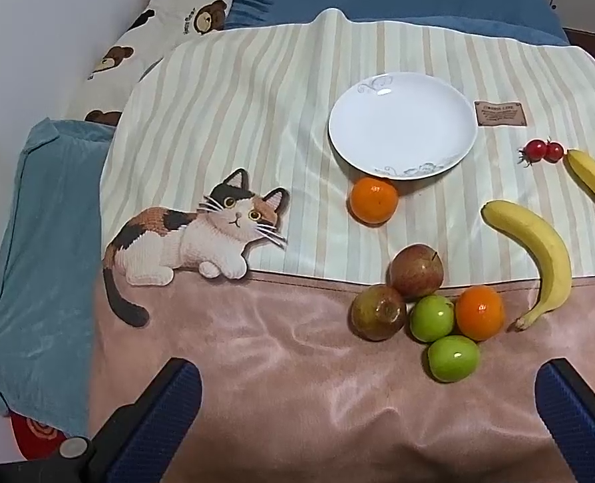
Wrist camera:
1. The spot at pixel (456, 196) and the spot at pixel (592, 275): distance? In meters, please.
Roughly 0.141 m
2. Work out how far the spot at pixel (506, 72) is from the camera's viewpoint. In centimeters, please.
Roughly 37.8 cm
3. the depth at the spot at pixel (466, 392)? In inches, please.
Roughly 10.6 in
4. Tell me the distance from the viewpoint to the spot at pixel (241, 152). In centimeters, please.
Roughly 40.0 cm
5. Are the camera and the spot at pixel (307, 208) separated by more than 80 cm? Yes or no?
No
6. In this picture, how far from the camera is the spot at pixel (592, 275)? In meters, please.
Roughly 0.282 m
